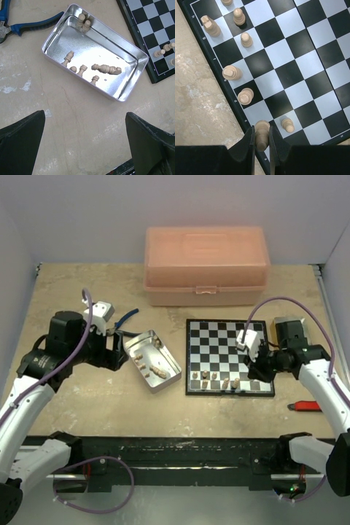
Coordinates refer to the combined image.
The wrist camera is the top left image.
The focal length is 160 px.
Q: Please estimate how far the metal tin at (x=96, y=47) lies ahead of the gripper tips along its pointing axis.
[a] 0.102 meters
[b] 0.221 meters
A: [b]
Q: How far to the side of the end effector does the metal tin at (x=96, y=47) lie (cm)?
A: 1.5 centimeters right.
